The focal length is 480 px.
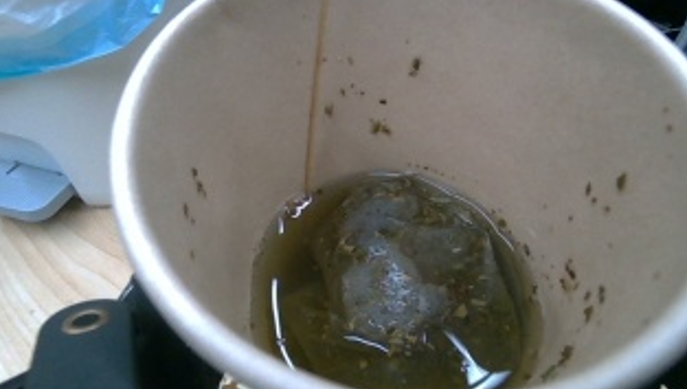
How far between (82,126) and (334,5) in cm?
26.5

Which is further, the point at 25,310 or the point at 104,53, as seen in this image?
the point at 25,310

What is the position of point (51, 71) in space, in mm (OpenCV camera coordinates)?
(-166, -70, 268)

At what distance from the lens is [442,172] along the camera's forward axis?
13.5 cm

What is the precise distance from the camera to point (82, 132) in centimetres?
30.8

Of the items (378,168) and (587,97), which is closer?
(587,97)

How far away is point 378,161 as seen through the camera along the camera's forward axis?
139 millimetres

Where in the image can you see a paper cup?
[431,194]

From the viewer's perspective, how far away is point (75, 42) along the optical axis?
252 millimetres

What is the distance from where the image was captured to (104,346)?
0.203ft

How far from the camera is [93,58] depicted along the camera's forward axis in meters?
0.257

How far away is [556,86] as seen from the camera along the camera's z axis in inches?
3.58

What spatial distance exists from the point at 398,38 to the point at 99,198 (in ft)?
1.033

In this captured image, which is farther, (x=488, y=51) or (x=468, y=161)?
(x=468, y=161)

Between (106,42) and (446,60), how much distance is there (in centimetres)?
21.9

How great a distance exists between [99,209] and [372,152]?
0.984ft

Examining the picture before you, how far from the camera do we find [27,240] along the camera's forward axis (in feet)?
1.126

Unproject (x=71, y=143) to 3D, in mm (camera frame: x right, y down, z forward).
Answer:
(-178, -33, 311)
